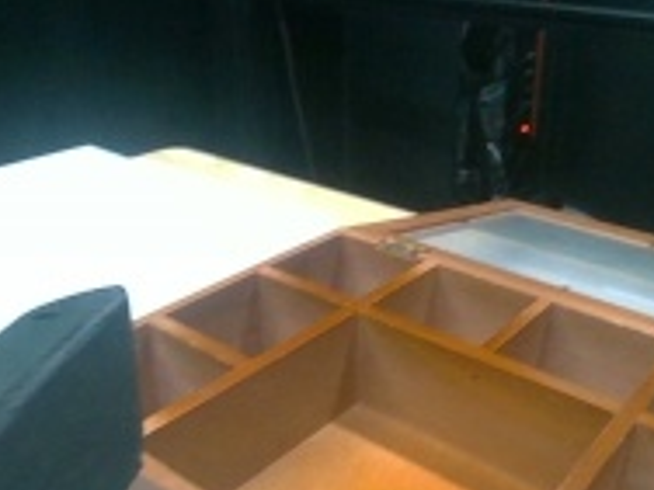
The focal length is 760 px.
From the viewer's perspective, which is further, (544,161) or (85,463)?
(544,161)

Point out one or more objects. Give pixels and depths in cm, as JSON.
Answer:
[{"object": "box", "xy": [429, 463], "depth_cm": 31.0}]

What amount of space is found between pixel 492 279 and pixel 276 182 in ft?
1.24

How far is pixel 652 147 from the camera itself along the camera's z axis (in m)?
1.80

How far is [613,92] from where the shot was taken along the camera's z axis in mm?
1894

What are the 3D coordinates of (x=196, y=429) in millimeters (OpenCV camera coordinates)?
(-46, 66, 273)

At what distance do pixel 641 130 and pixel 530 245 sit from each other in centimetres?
153.6

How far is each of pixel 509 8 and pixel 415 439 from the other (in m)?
1.01

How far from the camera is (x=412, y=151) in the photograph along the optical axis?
5.902ft

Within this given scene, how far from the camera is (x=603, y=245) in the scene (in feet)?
1.60

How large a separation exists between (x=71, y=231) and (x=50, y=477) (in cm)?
50.9

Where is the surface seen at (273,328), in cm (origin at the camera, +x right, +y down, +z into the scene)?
(-2.6, 4.1, 37.4)

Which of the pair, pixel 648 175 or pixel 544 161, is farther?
pixel 544 161

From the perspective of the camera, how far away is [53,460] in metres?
0.07

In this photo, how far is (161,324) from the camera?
32.3cm

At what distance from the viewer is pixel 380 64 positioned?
1.75m

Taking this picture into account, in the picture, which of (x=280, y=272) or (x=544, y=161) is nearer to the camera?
(x=280, y=272)

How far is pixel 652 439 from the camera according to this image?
0.826ft
